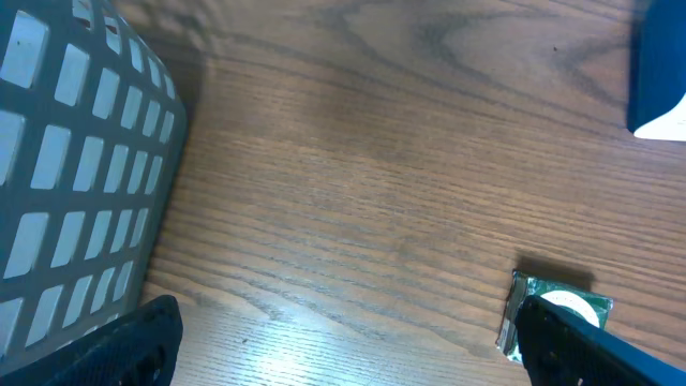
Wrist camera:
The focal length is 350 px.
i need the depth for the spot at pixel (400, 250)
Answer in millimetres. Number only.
277
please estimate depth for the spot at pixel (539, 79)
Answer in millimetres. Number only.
285
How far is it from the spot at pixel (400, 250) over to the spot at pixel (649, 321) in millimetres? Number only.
204
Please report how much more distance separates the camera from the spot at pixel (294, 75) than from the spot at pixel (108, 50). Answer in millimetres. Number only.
125
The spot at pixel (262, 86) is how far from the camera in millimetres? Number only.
287
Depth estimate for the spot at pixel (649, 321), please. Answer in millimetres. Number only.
272
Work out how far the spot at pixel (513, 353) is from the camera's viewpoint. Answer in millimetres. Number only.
260
